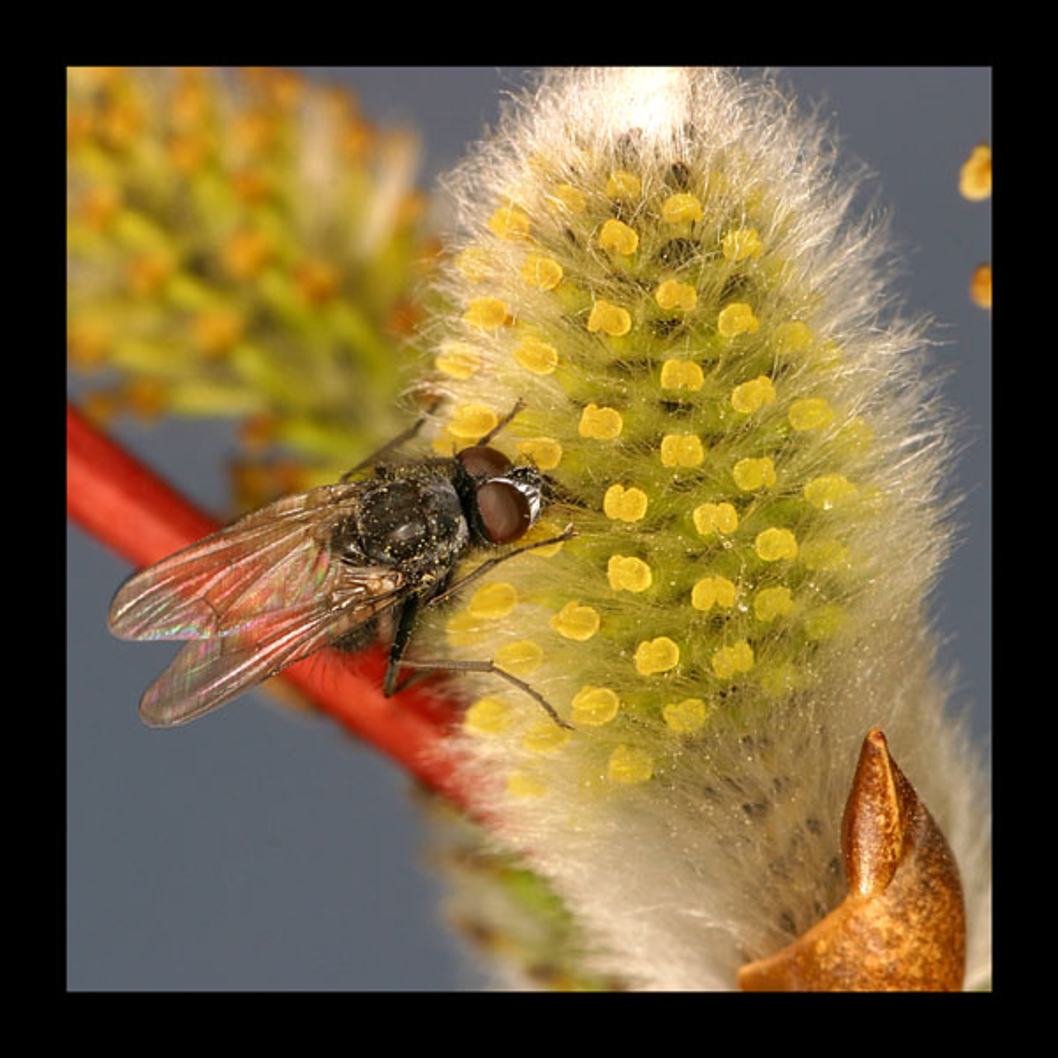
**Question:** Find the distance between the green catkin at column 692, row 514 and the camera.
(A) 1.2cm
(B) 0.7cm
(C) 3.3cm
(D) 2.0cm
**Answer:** (C)

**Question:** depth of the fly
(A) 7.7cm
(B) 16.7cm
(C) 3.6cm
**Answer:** (C)

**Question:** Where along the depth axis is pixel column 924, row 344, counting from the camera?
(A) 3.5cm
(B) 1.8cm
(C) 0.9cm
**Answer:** (A)

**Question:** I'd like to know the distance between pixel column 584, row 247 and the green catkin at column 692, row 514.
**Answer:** 0.5cm

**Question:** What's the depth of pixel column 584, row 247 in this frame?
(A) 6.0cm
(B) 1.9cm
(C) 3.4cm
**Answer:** (C)

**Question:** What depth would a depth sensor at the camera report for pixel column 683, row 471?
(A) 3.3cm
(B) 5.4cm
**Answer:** (A)

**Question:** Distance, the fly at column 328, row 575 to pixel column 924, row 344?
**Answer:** 1.1cm

